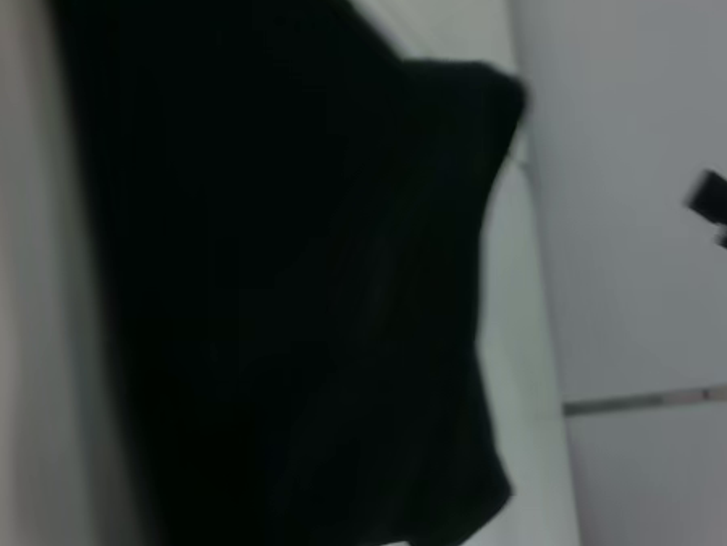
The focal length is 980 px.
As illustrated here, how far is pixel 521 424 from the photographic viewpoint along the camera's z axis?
683 mm

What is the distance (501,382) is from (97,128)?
424mm

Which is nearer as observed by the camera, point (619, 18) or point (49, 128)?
point (49, 128)

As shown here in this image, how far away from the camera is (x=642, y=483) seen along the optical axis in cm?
79.4

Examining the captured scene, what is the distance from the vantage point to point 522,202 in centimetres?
84.3

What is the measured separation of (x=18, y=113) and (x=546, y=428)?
0.571m

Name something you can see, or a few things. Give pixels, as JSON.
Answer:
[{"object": "black shirt", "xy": [293, 283]}]

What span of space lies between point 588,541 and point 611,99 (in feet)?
1.212

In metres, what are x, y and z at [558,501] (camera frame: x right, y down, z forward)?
(0.146, 0.172, 0.743)

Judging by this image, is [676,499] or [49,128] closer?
[49,128]

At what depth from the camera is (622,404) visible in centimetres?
81.0

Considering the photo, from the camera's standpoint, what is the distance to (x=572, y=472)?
812 mm

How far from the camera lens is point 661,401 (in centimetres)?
79.9

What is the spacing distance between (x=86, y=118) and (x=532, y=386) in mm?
521

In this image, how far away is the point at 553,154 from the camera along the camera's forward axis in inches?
34.20

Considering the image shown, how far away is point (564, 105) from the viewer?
2.860ft

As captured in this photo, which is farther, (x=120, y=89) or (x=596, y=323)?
(x=596, y=323)

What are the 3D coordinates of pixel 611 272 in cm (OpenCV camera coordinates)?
(20.5, 0.0, 83.3)
